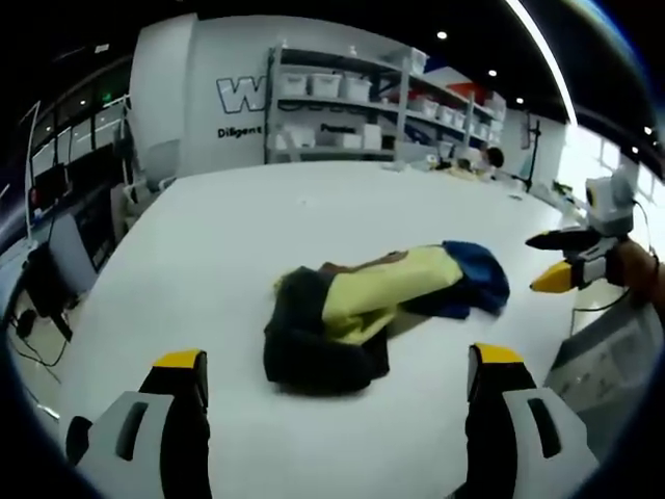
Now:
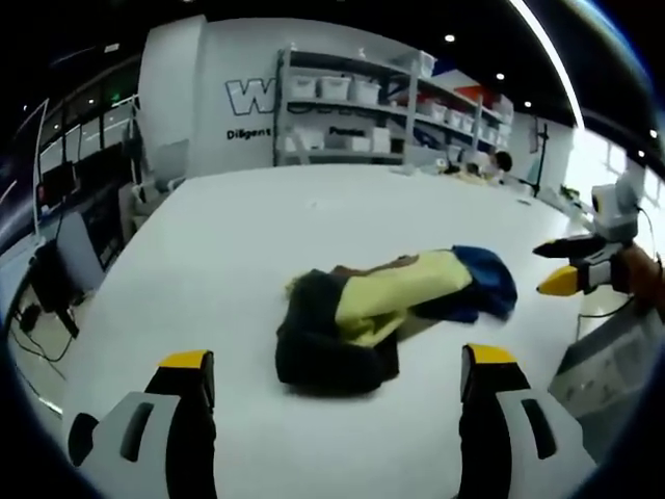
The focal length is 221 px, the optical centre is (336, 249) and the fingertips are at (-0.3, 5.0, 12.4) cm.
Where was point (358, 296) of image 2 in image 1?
[346, 293]
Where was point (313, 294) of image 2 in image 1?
[300, 292]
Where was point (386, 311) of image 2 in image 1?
[374, 308]
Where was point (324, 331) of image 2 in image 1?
[311, 329]
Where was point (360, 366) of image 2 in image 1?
[347, 364]
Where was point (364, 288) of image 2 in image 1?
[351, 285]
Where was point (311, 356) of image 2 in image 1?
[298, 354]
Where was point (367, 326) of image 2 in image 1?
[355, 324]
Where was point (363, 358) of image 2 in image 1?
[350, 355]
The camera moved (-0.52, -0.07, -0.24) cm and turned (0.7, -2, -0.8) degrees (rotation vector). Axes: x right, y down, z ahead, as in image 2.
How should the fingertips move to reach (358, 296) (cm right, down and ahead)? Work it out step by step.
In image 1: (346, 293)
Lens distortion: small
With the camera's turn undone = (346, 293) rotated by (-0.7, 2, 0.8) degrees = (353, 296)
Shift in x = 353 - 358 = -5 px, too small to triangulate
Estimated depth ≈ 19.2 cm
Right of the camera = (x - centre x) · depth / focal length = (358 - 336) · 19.2 / 221 = 1.9 cm
Down from the camera = (y - centre y) · depth / focal length = (296 - 249) · 19.2 / 221 = 4.1 cm
Offset = (right, down, depth) - fingertips = (1.9, 4.1, 19.2) - (-0.3, 5.0, 12.4) = (2.2, -0.9, 6.8) cm
Between the fingers? no
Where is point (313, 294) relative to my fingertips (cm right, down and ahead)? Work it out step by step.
In image 1: (300, 292)
Lens distortion: small
With the camera's turn undone = (300, 292) rotated by (-0.7, 2, 0.8) degrees = (307, 294)
Shift in x = 307 - 313 = -6 px, too small to triangulate
Estimated depth ≈ 19.4 cm
Right of the camera ≈ -2.1 cm
Down from the camera ≈ 4.1 cm
Offset = (right, down, depth) - fingertips = (-2.1, 4.1, 19.4) - (-0.3, 5.0, 12.4) = (-1.8, -0.9, 7.0) cm
Between the fingers? no
